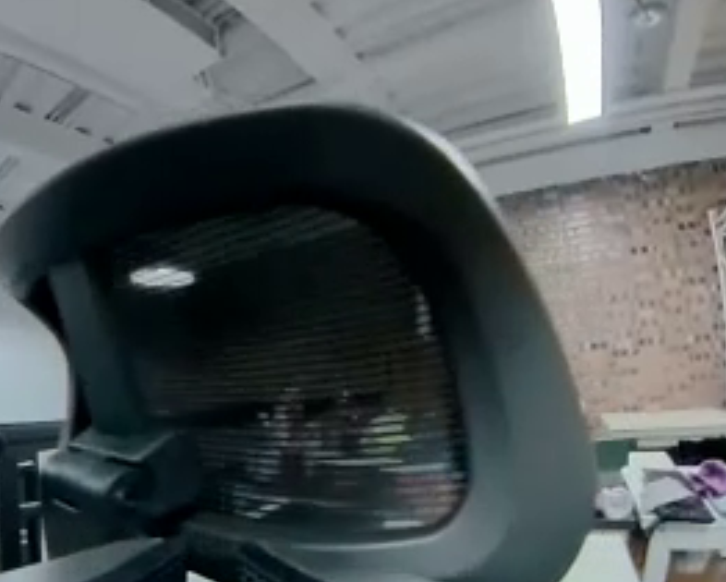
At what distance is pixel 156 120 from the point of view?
2.782m

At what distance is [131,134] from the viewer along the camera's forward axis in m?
2.866

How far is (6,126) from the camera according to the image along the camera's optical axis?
81.65 inches

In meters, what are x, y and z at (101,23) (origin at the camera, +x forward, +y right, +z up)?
(1.518, -1.078, 1.289)

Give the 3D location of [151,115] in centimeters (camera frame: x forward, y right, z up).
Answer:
(270.0, -144.7, 134.2)

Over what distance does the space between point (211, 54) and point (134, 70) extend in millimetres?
425

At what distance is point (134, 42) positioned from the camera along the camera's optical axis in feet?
5.584

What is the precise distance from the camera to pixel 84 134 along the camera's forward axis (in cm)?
265.6

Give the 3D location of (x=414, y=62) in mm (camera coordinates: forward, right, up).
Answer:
(2738, 400, 1483)

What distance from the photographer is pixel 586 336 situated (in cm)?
302.3

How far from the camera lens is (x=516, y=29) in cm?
249.5

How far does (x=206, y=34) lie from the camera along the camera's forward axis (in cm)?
189.0

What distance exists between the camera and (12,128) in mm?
2111

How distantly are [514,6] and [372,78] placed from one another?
0.974 metres
